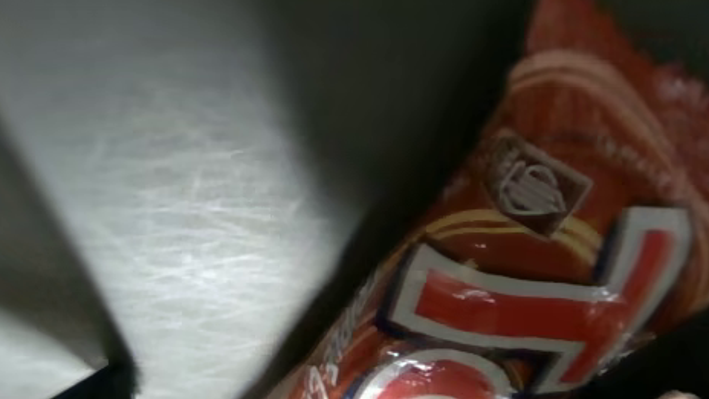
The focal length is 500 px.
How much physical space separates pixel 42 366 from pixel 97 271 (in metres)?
0.027

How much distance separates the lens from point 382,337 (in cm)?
6.4

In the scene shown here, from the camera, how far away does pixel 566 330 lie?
0.062m

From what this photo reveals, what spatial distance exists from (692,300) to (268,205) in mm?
55

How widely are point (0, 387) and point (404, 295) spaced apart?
0.252 feet

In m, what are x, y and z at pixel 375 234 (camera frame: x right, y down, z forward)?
(0.003, 0.005, 0.074)

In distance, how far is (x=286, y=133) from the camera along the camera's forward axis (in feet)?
0.203

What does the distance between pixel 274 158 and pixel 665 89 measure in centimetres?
4.6

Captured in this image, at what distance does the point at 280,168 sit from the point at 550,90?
3.3 centimetres

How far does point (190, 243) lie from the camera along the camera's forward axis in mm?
70

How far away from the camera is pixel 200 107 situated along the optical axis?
0.189 ft

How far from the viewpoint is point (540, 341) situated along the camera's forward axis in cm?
6.2

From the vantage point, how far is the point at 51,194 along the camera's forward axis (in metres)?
0.062

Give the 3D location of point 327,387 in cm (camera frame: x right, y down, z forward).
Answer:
(-0.4, 2.7, 7.0)

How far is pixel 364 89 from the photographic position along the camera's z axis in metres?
0.061

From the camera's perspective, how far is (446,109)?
0.208 feet

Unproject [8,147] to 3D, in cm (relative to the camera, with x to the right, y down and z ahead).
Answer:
(-4.2, -0.6, 5.9)

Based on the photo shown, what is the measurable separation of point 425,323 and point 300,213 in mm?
22

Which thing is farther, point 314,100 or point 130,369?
point 130,369

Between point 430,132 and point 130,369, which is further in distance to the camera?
point 130,369
